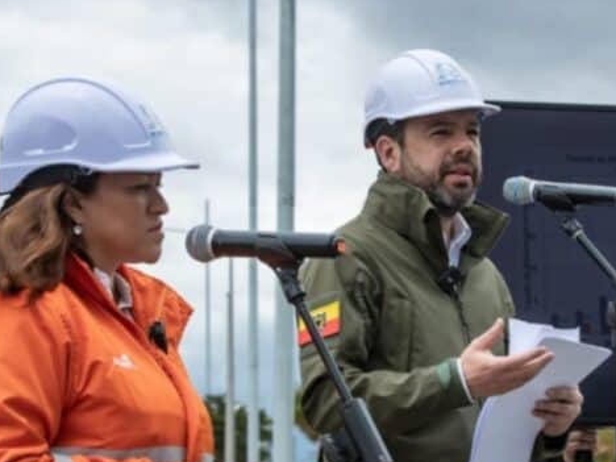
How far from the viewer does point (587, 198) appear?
166 inches

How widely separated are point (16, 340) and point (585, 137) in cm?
346

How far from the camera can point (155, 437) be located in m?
3.05

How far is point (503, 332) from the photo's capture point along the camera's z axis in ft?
13.1

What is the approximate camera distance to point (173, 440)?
10.2 ft

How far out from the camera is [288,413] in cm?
1417

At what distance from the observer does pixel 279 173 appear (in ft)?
44.9

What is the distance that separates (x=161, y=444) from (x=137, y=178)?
0.61m

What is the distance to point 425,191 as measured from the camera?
430 cm

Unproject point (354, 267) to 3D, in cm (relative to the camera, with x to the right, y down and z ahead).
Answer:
(13, 11, 405)

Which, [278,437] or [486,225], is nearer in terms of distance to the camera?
[486,225]

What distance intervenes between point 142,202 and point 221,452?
3584cm

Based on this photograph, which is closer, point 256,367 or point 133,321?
point 133,321

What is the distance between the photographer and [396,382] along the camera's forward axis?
12.5 feet

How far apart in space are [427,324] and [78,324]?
137 cm

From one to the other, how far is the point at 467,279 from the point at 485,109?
0.55 metres

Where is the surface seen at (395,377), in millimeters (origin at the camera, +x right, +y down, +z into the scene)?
(239, 399, 3834)

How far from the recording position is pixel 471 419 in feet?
13.4

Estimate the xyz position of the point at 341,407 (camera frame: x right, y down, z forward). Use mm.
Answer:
(77, 403, 3211)

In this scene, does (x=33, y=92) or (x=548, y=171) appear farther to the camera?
(x=548, y=171)

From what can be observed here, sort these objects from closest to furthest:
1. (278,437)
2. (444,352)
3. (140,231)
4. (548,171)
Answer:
(140,231) → (444,352) → (548,171) → (278,437)

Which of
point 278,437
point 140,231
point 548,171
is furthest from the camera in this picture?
point 278,437

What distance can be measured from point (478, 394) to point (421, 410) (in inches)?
6.2
